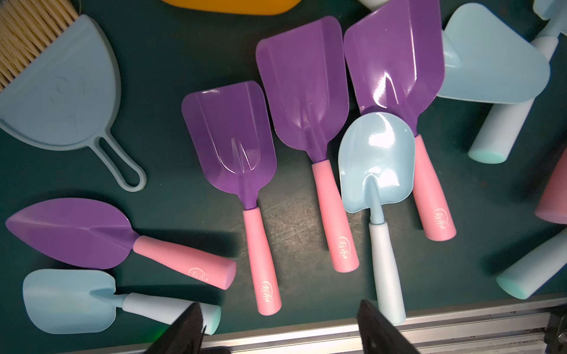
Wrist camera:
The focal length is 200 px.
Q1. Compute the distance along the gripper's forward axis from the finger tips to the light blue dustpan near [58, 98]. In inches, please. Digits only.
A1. 4.7

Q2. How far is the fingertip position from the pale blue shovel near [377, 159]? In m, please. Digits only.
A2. 0.148

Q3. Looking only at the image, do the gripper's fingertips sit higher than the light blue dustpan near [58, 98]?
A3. no

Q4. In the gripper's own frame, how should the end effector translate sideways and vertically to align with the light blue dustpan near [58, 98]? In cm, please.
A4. 18.9 left and 7.6 up

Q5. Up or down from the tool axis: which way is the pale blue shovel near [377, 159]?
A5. up

